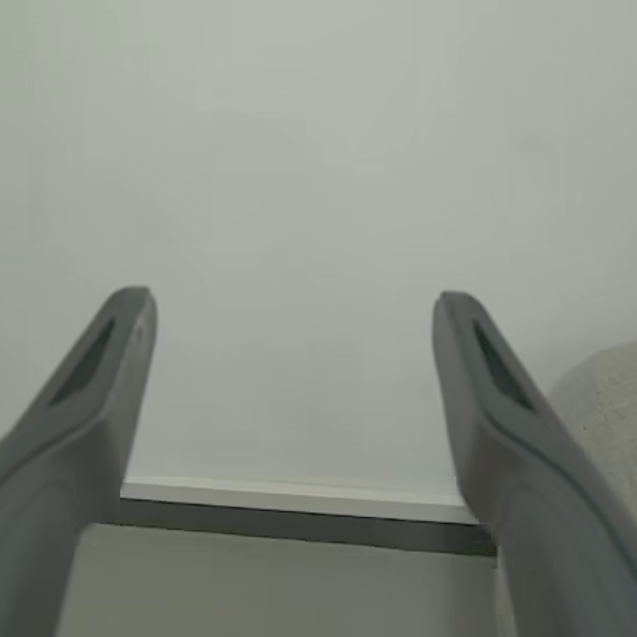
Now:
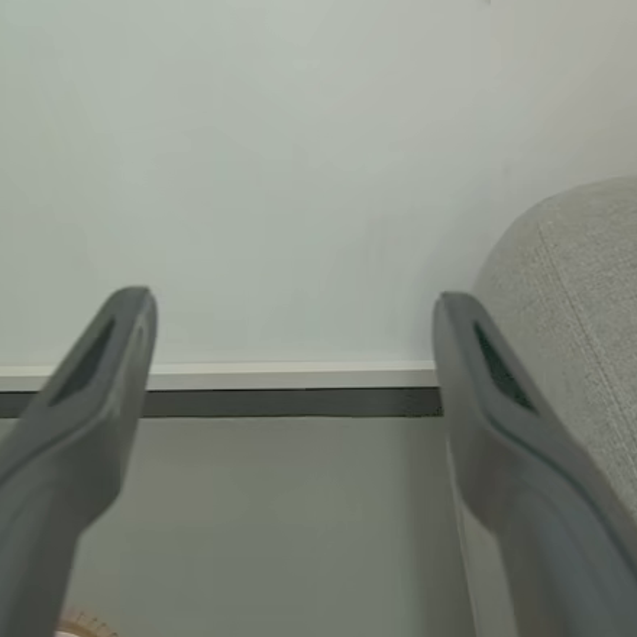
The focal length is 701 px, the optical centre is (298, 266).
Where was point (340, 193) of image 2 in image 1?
[395, 329]
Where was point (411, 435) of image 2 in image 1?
[458, 573]
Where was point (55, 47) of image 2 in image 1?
[147, 181]
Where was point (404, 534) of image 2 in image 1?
out of view
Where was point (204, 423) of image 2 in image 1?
[245, 542]
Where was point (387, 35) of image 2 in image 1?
[448, 190]
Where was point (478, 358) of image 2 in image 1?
on the gripper
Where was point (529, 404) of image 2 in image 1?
on the gripper
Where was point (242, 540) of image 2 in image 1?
out of view
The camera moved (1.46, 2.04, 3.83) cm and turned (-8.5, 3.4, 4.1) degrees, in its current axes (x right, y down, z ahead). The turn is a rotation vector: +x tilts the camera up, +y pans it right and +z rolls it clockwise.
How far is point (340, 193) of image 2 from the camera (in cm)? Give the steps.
Same point in image 1: (395, 329)
Lens distortion: small
Without the rotation = (395, 329) rotated by (8.5, -3.4, -4.1) degrees = (353, 219)
Parallax in y = 219 - 193 = 26 px
Pixels from centre = 219 - 266 = -47 px
Depth = (focal length * move down - pixels from centre * move ahead) / parallax = (701 * 2.04 - (-47) * 3.83) / 26 = (1430.04 - (-180.01)) / 26 = 1610.05 / 26 = 61.9 cm
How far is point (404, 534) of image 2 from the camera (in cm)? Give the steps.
Same point in image 1: out of view, so can't triangulate
Depth by eye ≈ 63.0 cm
